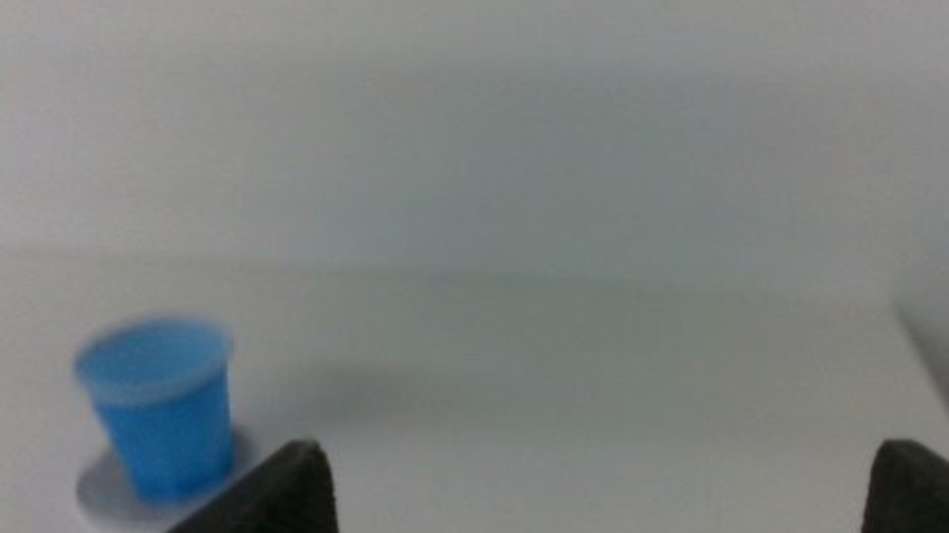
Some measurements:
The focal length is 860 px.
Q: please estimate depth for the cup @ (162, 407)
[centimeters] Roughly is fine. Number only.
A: 40
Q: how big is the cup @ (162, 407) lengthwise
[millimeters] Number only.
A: 92
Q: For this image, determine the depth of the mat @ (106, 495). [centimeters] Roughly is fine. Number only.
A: 44
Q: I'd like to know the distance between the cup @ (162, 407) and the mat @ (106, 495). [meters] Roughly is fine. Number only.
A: 0.08
